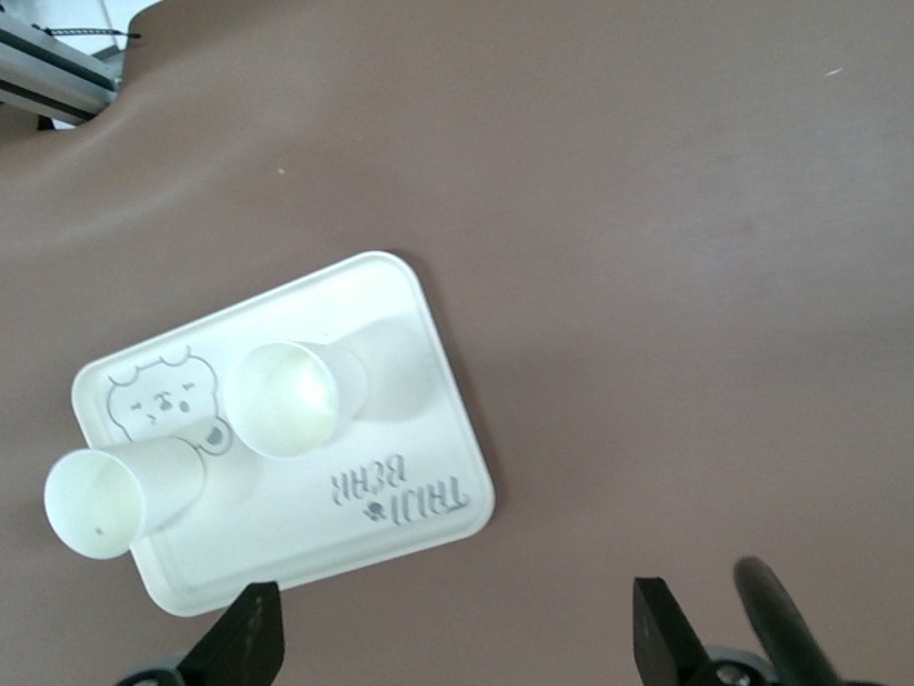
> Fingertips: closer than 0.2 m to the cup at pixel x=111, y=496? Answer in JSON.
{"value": false}
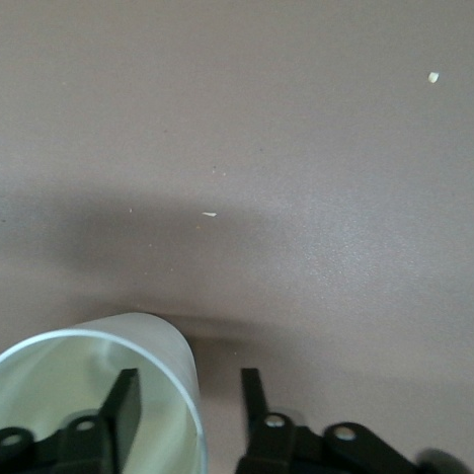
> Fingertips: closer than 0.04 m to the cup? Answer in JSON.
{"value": false}
